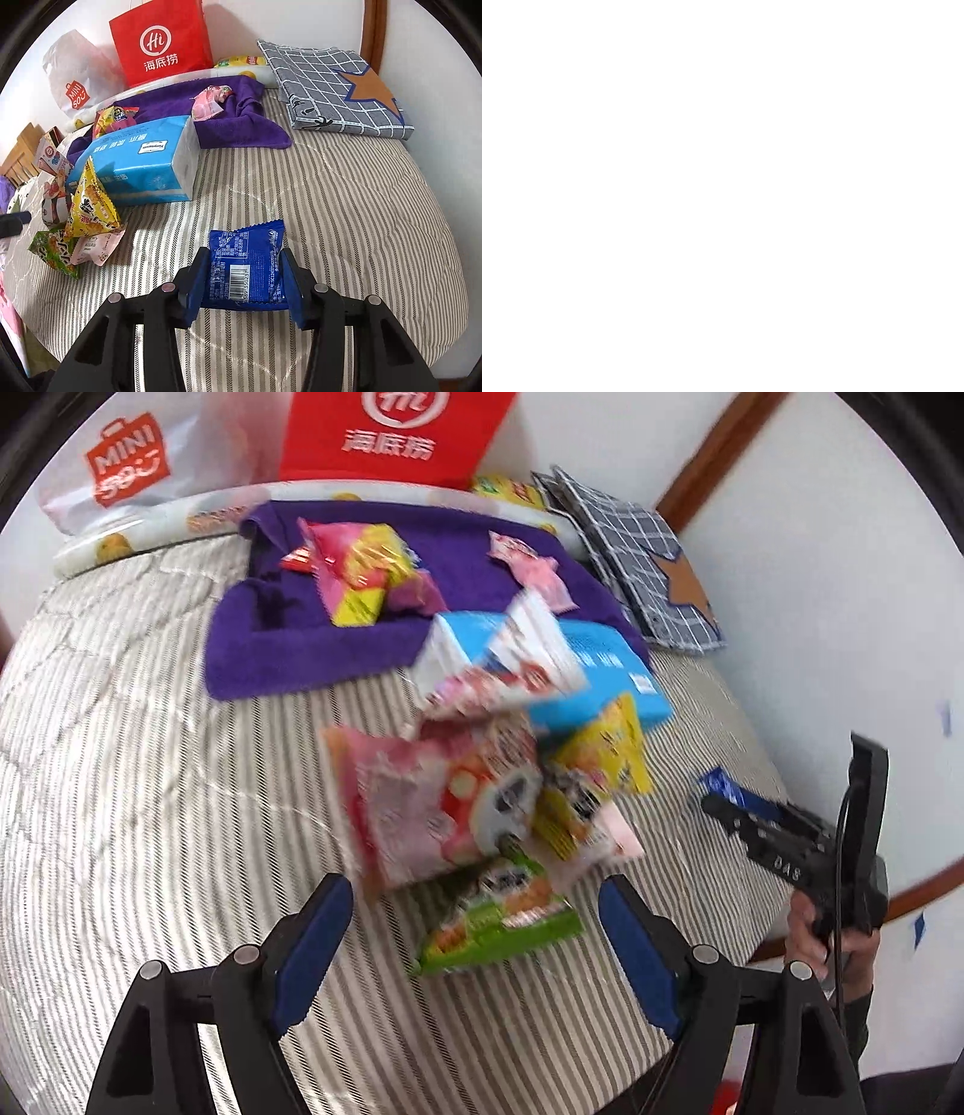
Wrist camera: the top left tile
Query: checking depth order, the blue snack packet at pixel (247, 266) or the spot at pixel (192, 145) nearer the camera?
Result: the blue snack packet at pixel (247, 266)
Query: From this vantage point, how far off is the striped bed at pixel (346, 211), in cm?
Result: 16.6 cm
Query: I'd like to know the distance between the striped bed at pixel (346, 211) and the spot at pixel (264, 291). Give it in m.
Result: 0.121 m
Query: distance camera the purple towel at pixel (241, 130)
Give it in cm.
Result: 20.8 cm
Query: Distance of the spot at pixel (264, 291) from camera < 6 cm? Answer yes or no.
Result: no
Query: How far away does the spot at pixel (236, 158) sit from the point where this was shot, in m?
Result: 0.216 m
